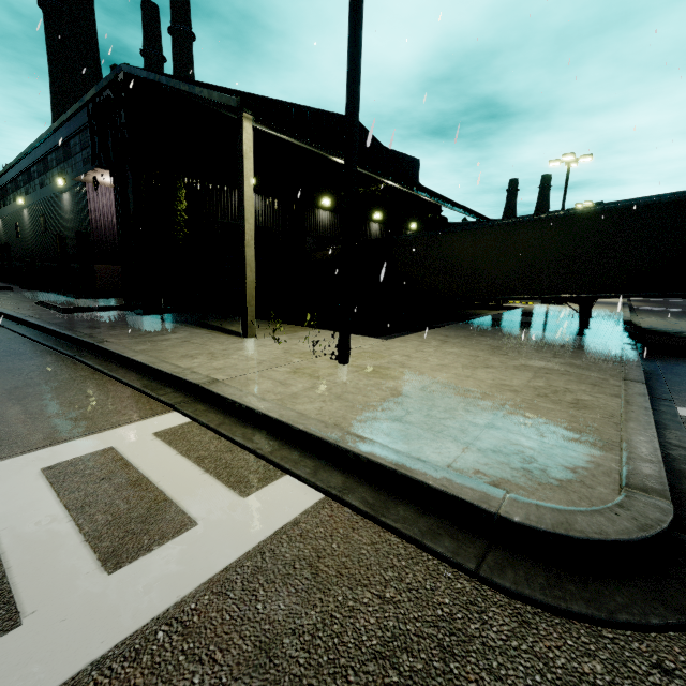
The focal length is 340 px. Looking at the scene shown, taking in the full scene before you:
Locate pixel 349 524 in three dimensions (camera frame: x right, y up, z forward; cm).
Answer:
(6, -148, 280)

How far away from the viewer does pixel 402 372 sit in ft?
20.6

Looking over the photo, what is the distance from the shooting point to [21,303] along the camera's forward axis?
47.8 feet

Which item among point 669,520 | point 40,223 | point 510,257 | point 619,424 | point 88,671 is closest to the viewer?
point 88,671

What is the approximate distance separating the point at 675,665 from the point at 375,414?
298 centimetres

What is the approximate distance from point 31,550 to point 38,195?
81.1 feet

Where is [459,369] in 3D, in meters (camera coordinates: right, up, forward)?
(2.25, -0.51, 6.63)

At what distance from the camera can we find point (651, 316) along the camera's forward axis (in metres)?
21.5

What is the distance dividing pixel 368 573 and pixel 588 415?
3866mm

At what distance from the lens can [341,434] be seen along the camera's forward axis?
12.2ft

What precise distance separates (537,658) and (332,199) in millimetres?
19850

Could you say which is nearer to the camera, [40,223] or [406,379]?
[406,379]

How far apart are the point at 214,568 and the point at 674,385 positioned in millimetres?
8972

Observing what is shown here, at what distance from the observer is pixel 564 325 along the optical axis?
13.8 metres

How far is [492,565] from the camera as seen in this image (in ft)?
7.75

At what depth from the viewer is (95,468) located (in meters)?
3.44

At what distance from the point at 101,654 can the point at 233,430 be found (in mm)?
2474

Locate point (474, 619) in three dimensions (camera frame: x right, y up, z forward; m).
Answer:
(0.79, -1.66, 2.06)

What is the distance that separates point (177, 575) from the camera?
89.9 inches

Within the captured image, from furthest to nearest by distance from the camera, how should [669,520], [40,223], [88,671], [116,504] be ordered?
[40,223]
[116,504]
[669,520]
[88,671]

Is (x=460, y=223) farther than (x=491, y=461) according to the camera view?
Yes

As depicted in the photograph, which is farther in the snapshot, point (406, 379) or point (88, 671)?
point (406, 379)

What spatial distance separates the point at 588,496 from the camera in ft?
9.30
